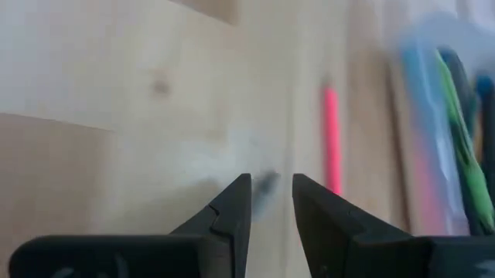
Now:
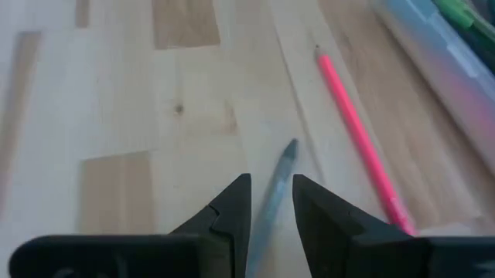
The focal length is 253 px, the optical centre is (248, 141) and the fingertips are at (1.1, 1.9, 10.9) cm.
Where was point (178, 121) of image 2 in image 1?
[156, 103]
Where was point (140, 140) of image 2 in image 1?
[100, 115]
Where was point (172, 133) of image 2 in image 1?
[144, 116]
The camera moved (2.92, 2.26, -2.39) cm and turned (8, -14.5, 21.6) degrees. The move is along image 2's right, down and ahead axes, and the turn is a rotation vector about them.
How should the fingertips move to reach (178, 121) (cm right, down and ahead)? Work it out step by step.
Match in image 1: (156, 103)
Lens distortion: small
Without the rotation = (156, 103) rotated by (-8, 14.5, -21.6) degrees = (222, 162)
Disparity in x = 222 - 178 = 44 px
Pixels from centre = 222 - 248 = -26 px
Depth = (focal length · move right - pixels from centre · move ahead) / disparity = (253 · 2.92 - (-26) · (-2.39)) / 44 = (738.76 - 62.14) / 44 = 676.62 / 44 = 15.4 cm
Right of the camera = (x - centre x) · depth / focal length = (178 - 248) · 15.4 / 253 = -4.3 cm
Down from the camera = (y - centre y) · depth / focal length = (121 - 141) · 15.4 / 253 = -1.2 cm
Offset = (right, down, depth) - fingertips = (-4.3, -1.2, 15.4) - (1.1, 1.9, 10.9) = (-5.4, -3.1, 4.5) cm
Is that point where the fingertips would close? no
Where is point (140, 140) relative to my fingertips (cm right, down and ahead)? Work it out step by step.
Match in image 1: (100, 115)
Lens distortion: small
Without the rotation = (100, 115) rotated by (-8, 14.5, -21.6) degrees = (181, 190)
Disparity in y = 190 - 140 = 50 px
Pixels from centre = 190 - 141 = 49 px
Depth = (focal length · move down - pixels from centre · move ahead) / disparity = (253 · 2.26 - 49 · (-2.39)) / 50 = (571.78 - (-117.11)) / 50 = 688.89 / 50 = 13.8 cm
Right of the camera = (x - centre x) · depth / focal length = (140 - 248) · 13.8 / 253 = -5.9 cm
Down from the camera = (y - centre y) · depth / focal length = (140 - 141) · 13.8 / 253 = -0.1 cm
Offset = (right, down, depth) - fingertips = (-5.9, -0.1, 13.8) - (1.1, 1.9, 10.9) = (-7.0, -2.0, 2.9) cm
Is that point where the fingertips would close? no
